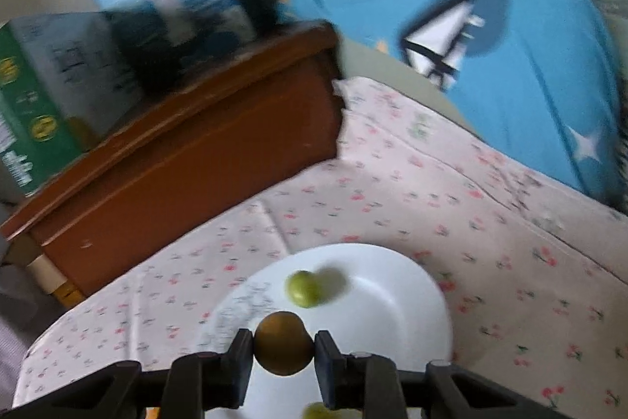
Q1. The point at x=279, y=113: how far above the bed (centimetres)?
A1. 8.9 cm.

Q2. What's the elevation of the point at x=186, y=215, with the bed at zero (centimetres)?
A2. 3.0 cm.

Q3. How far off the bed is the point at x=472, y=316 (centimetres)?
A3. 0.0 cm.

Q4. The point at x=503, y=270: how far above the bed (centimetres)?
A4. 0.0 cm.

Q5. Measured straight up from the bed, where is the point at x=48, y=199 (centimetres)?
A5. 15.5 cm.

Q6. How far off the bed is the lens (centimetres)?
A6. 21.5 cm.

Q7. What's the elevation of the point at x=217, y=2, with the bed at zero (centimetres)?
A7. 25.5 cm.

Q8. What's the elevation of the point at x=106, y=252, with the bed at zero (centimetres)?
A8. 4.6 cm.

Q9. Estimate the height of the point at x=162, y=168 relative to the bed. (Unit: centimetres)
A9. 10.1 cm.

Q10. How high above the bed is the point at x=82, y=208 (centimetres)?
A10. 11.6 cm.

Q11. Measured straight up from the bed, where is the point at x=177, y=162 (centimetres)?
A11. 9.7 cm.

